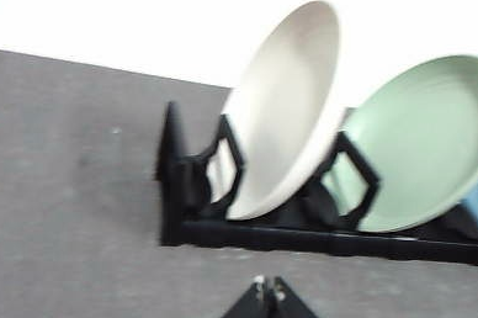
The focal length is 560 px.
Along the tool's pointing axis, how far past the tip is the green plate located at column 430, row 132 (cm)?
Approximately 40.7 centimeters.
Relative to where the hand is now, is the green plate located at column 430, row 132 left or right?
Right.
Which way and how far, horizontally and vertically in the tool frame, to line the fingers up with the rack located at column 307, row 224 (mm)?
35 millimeters right; 141 millimeters down.
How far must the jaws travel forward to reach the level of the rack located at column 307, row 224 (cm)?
Approximately 34.5 centimeters.
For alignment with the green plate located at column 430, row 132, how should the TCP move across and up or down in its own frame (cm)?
15.5 centimeters right; 7.1 centimeters down.
